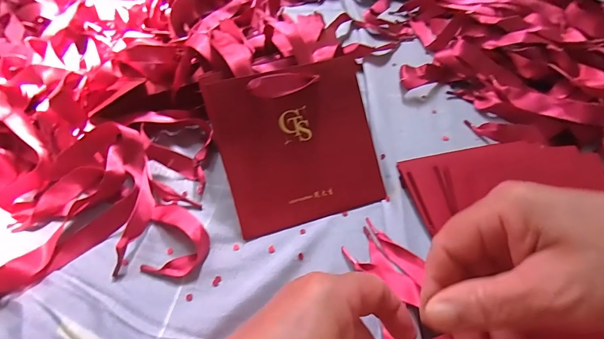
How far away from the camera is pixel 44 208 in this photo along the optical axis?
313 millimetres

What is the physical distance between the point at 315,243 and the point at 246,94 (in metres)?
0.143

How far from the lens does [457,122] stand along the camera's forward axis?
0.391m

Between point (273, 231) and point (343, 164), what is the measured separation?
0.089 m

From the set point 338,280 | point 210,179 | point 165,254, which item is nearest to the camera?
point 338,280

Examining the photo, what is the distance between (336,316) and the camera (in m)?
0.162

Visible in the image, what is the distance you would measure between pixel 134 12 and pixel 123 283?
1.092ft

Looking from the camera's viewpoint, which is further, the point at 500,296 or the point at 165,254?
the point at 165,254

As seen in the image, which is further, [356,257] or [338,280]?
[356,257]

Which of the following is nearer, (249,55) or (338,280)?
(338,280)

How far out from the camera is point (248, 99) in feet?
0.985

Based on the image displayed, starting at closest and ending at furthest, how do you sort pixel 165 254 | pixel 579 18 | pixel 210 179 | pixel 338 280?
pixel 338 280, pixel 165 254, pixel 210 179, pixel 579 18

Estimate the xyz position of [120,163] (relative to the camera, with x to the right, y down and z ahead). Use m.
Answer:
(-0.173, -0.006, 0.326)

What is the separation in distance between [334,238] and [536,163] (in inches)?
8.01

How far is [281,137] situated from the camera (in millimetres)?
309

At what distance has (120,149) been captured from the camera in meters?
0.327

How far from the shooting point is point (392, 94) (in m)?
0.420

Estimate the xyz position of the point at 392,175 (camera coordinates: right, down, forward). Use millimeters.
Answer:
(88, 6, 331)

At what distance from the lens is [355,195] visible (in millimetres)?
319

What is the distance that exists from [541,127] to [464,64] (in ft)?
0.378

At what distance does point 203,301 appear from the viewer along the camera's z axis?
26.7 cm

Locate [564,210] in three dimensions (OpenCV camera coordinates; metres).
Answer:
(0.112, 0.018, 0.147)

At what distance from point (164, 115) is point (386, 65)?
0.960 feet
